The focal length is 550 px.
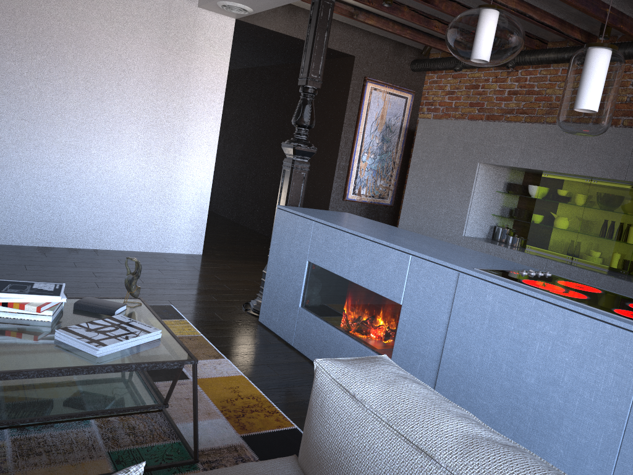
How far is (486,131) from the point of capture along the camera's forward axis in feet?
16.9

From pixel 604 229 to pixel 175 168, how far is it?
155 inches

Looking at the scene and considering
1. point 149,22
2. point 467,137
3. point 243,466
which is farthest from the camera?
point 467,137

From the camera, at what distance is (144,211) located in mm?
5385

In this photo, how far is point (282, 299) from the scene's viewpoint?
3594 mm

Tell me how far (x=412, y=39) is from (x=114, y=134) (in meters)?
3.21

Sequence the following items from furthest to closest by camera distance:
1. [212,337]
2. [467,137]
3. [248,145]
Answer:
[248,145] → [467,137] → [212,337]

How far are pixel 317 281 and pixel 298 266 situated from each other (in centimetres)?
21

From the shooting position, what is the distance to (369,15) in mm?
5503

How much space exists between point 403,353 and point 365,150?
429 centimetres

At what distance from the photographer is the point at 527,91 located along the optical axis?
18.5 feet

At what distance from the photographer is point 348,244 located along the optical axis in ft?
9.94

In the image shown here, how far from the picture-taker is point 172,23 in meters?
5.14

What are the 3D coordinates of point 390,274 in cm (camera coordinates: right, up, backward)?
(37, -17, -272)

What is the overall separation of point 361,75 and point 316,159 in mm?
1147

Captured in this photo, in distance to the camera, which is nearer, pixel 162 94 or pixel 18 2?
pixel 18 2

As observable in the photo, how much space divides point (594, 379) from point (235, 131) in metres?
7.73

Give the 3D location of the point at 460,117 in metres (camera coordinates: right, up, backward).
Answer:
(1.67, 1.44, -6.38)

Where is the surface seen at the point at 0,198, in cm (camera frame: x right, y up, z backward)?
(-271, 37, -471)

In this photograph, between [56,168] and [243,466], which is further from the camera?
[56,168]

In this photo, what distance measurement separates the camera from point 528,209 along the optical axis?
5543mm

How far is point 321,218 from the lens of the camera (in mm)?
3368

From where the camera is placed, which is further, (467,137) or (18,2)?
(467,137)
